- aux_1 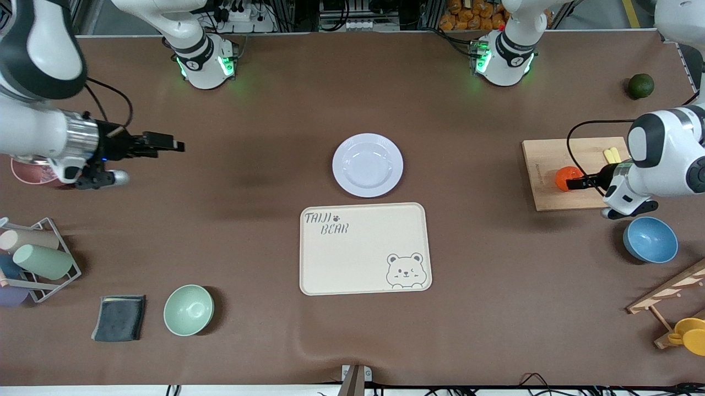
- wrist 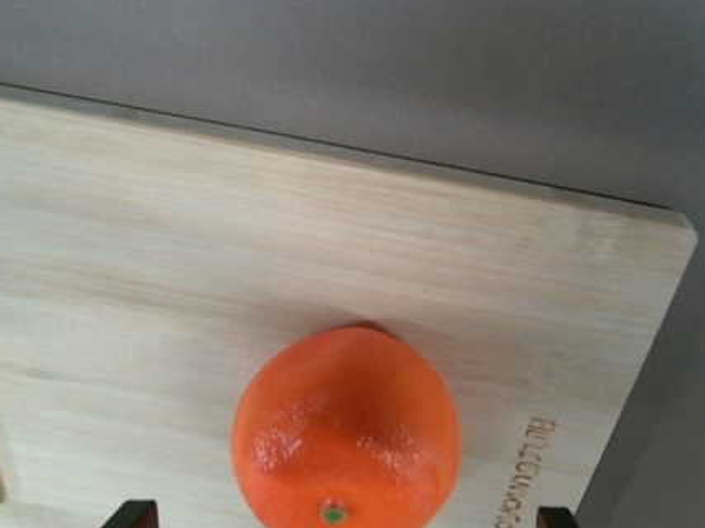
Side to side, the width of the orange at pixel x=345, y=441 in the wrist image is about 74 mm.
